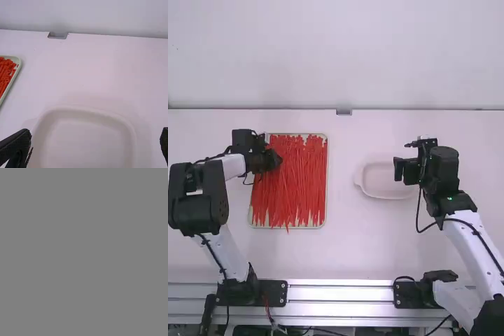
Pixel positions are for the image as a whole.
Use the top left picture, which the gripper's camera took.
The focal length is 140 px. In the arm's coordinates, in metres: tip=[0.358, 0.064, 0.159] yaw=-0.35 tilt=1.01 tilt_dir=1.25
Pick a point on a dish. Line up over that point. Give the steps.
Dish: at (85, 137)
Spot straight below the gripper: (103, 157)
Error right in the picture ≈ -0.035 m
Error up in the picture ≈ 0.038 m
Picture right, in the arm's axes = (cos(yaw), sin(yaw)) = (cos(-0.35), sin(-0.35)) = (0.939, -0.343)
Picture up, in the arm's axes = (-sin(yaw), cos(yaw)) = (0.343, 0.939)
Move = error right · picture right + error up · picture up = -0.035 · (0.939, -0.343) + 0.038 · (0.343, 0.939) = (-0.020, 0.048) m
Target = tip + move = (0.358, 0.064) + (-0.020, 0.048) = (0.338, 0.112) m
Length of the move = √((-0.020)² + 0.048²) = 0.052 m
Lined up to begin with (within 0.02 m)? 0.052 ≥ 0.02, so no
